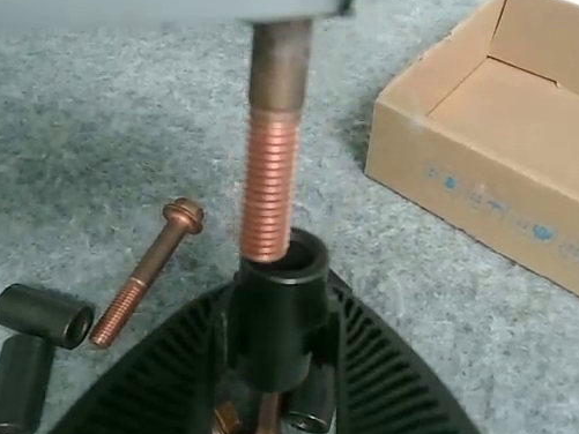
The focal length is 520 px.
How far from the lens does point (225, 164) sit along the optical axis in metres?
0.28

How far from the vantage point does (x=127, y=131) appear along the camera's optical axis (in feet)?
0.98

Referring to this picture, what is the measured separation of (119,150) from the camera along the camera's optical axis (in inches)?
11.38

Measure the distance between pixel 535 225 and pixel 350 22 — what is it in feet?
0.74

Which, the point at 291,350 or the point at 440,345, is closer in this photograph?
the point at 291,350

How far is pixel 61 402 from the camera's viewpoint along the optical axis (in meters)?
0.20

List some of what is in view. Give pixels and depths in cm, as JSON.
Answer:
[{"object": "black sleeve", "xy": [280, 267], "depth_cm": 11.0}, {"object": "copper bolt", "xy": [271, 179], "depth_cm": 9.5}]

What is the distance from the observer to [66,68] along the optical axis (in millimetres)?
336

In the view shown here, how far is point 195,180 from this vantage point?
0.28 metres

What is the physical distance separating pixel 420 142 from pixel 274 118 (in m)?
0.16

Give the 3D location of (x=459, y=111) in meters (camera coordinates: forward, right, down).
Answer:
(0.314, 0.104, -0.065)

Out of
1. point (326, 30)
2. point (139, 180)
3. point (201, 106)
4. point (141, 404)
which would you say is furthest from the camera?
point (326, 30)

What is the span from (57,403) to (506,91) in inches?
11.71

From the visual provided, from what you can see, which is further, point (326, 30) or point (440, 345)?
point (326, 30)

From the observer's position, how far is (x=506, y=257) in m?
0.25

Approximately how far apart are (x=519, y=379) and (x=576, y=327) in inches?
1.51

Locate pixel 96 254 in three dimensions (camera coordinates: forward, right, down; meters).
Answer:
(0.246, -0.089, 0.017)

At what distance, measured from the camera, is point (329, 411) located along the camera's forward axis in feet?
0.63
